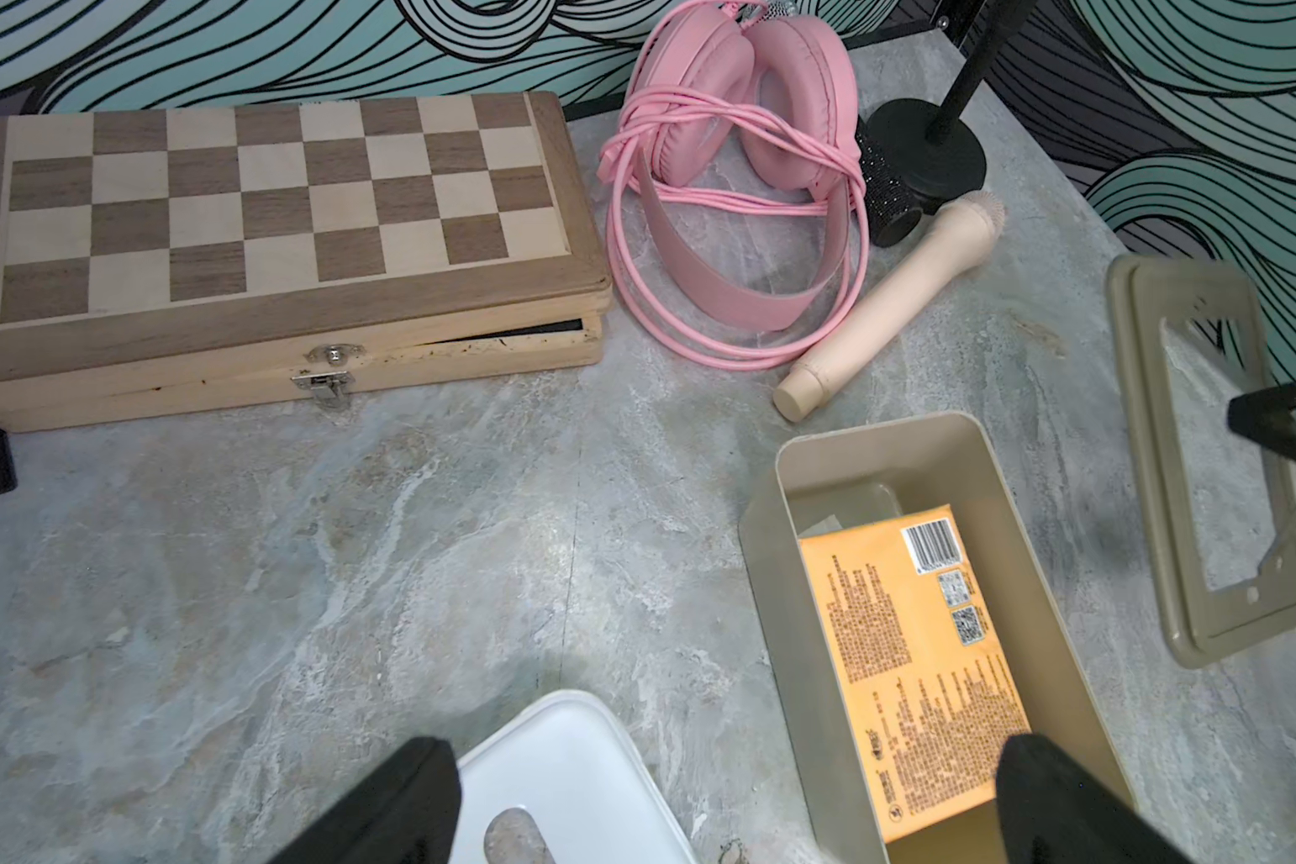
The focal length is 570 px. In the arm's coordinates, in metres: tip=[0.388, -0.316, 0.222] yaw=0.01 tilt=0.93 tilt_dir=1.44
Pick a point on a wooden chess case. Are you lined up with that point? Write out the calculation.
Wooden chess case: pixel (352, 246)
Going straight down, the gripper lands at: (648, 743)
Gap right in the picture ≈ -0.168 m
Gap up in the picture ≈ 0.218 m
Picture right, in the arm's axes = (cos(yaw), sin(yaw)) = (cos(0.01), sin(0.01)) = (1.000, 0.010)
Picture up, in the arm's axes = (-sin(yaw), cos(yaw)) = (-0.010, 1.000)
Move = gap right * picture right + gap up * picture up = -0.168 * (1.000, 0.010) + 0.218 * (-0.010, 1.000) = (-0.170, 0.216) m
New position = tip + move = (0.388, -0.316) + (-0.170, 0.216) = (0.218, -0.100) m
Distance to move = sqrt((-0.170)^2 + 0.216^2) = 0.275 m
Lined up (within 0.02 m)? 0.275 >= 0.02, so no
